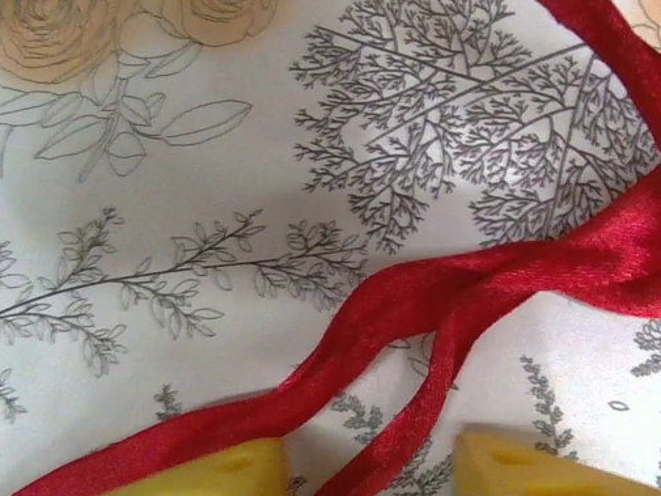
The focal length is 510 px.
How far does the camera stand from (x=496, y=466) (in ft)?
0.245

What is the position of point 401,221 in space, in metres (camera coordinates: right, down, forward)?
(0.014, -0.005, 0.101)

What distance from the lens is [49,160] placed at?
11.9cm

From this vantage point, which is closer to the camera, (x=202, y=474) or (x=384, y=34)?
(x=202, y=474)

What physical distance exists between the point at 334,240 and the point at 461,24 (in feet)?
0.169

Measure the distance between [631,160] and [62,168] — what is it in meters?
0.119

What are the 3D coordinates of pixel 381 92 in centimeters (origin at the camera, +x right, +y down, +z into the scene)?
(1.1, -3.2, 10.6)

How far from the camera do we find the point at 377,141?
10.4cm

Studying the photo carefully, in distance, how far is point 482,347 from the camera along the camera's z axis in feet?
0.309

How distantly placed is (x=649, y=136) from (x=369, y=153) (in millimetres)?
54

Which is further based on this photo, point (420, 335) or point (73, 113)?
point (73, 113)

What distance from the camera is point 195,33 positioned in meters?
0.116

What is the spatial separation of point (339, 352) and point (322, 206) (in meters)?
0.030

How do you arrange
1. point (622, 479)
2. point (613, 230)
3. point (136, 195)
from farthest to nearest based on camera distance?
point (136, 195)
point (613, 230)
point (622, 479)

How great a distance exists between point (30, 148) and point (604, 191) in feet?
0.403

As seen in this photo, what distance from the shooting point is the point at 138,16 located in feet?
0.393

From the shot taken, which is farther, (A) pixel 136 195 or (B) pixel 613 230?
(A) pixel 136 195

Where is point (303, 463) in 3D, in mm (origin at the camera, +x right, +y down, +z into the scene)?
(-5, 42, 97)

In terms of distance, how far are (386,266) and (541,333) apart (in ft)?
0.104

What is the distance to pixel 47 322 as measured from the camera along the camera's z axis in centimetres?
11.3

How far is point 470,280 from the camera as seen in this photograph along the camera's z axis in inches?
3.75

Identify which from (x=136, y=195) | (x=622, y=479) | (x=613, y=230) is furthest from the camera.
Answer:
(x=136, y=195)

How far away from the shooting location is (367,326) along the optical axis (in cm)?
9.8
